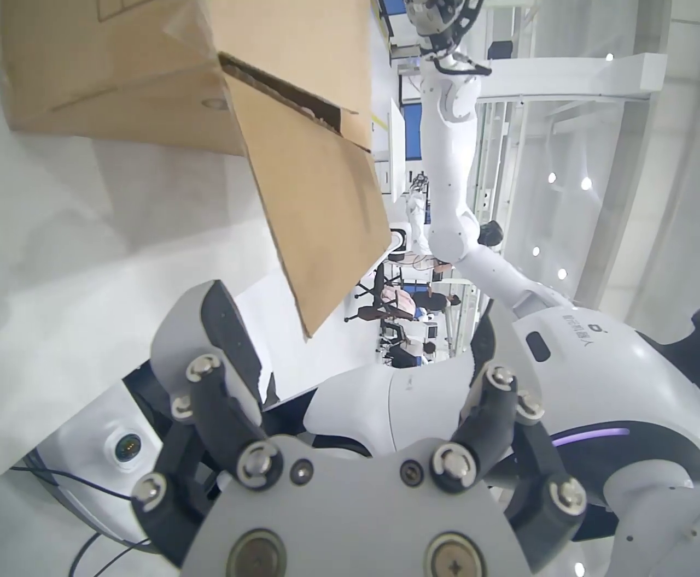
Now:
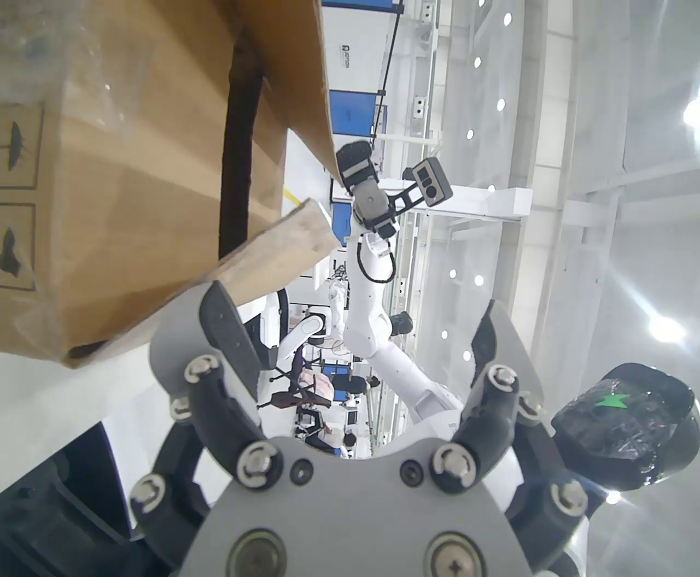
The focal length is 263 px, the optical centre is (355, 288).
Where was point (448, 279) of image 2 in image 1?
[546, 185]
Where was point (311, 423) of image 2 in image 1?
[394, 335]
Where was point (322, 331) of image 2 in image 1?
[403, 247]
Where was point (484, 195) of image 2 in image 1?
[599, 67]
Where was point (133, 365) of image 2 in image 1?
[248, 255]
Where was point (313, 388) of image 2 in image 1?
[395, 303]
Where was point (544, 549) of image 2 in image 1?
on the gripper
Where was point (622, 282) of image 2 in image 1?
out of view
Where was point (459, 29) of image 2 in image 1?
out of view
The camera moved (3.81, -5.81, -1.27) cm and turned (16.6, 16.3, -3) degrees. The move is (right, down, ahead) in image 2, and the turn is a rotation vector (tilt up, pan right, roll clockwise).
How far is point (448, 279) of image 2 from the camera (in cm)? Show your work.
In image 1: (546, 185)
Lens distortion: small
Without the rotation = (546, 185) rotated by (-16.6, -16.3, 3) degrees = (444, 281)
Disparity in x = 444 − 448 = -4 px, too small to triangulate
Estimated depth ≈ 642.1 cm
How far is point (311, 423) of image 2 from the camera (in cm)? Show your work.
In image 1: (394, 335)
Lens distortion: small
Without the rotation = (394, 335) rotated by (-16.6, -16.3, 3) degrees = (313, 421)
Disparity in x = 313 − 311 = 2 px, too small to triangulate
Estimated depth ≈ 391.3 cm
